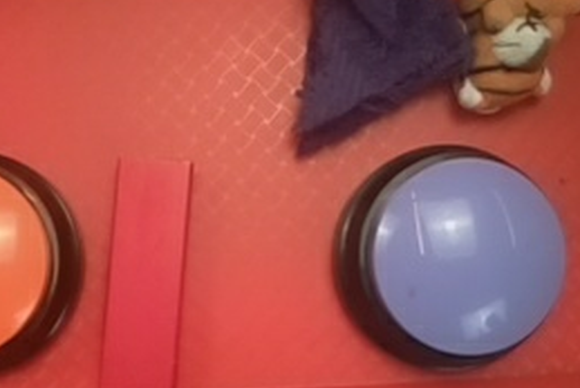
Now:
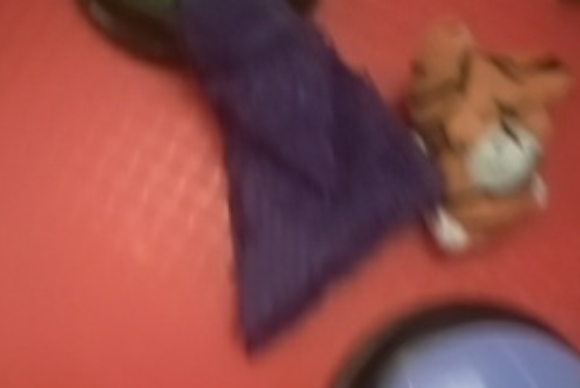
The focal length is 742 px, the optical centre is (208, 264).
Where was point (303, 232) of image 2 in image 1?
[360, 72]
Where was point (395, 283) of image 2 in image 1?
[420, 133]
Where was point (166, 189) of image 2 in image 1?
[262, 25]
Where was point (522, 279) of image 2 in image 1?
[519, 153]
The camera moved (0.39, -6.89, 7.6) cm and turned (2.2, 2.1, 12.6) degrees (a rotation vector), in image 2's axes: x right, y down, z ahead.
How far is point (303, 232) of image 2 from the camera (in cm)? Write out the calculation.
Match in image 1: (360, 72)
Lens distortion: small
Corrected for the turn = (360, 72) rotated by (-2.2, -2.1, -12.6) degrees = (289, 78)
Shift in y = 78 - 232 = -154 px
Pixels from centre = 78 - 264 = -186 px
Depth = (focal length × move down - pixels from centre × move ahead) / shift = (742 × (-6.89) - (-186) × 7.6) / (-154) = (-5112.38 - (-1413.6)) / (-154) = -3698.78 / (-154) = 24.0 cm
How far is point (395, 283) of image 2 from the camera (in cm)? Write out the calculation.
Match in image 1: (420, 133)
Lens distortion: small
Corrected for the turn = (420, 133) rotated by (-2.2, -2.1, -12.6) degrees = (360, 124)
Shift in y = 124 - 283 = -159 px
Pixels from centre = 124 - 264 = -140 px
Depth = (focal length × move down - pixels from centre × move ahead) / shift = (742 × (-6.89) - (-140) × 7.6) / (-159) = (-5112.38 - (-1064)) / (-159) = -4048.38 / (-159) = 25.5 cm
